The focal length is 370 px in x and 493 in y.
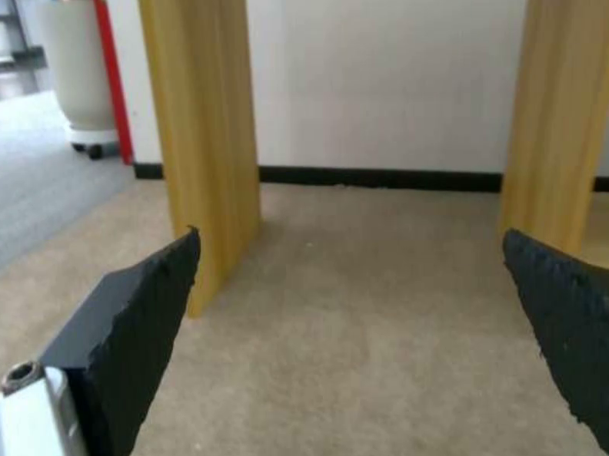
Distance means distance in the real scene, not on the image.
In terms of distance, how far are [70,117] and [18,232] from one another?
0.777 m

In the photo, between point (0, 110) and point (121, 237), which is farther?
point (0, 110)

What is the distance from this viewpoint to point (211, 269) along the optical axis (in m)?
0.828

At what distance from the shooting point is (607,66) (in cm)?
47.8

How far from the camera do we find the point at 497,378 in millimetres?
596

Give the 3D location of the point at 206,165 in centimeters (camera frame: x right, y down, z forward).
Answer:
(-19.9, -9.7, 78.3)

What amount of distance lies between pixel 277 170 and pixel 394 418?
0.929m

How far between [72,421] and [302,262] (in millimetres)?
851

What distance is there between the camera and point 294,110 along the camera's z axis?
1.298 m

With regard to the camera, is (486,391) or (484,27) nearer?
(486,391)

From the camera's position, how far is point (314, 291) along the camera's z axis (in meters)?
0.824

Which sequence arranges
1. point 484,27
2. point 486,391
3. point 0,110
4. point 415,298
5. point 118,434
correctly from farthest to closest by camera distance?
point 0,110, point 484,27, point 415,298, point 486,391, point 118,434

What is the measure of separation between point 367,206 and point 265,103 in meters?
0.457

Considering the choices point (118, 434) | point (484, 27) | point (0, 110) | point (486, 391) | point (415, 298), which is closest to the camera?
point (118, 434)

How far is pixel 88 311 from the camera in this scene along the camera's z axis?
0.088 meters

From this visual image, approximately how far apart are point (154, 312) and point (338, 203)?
1.121 meters

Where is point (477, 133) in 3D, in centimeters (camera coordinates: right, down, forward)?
(54.7, -22.6, 116.3)

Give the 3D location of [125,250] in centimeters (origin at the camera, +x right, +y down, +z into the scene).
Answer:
(-47.4, 4.5, 102.1)

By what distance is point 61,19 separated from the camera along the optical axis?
1.600m

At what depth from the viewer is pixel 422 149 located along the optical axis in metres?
1.220

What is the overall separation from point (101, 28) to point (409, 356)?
1.523m

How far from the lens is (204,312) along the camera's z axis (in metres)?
0.791
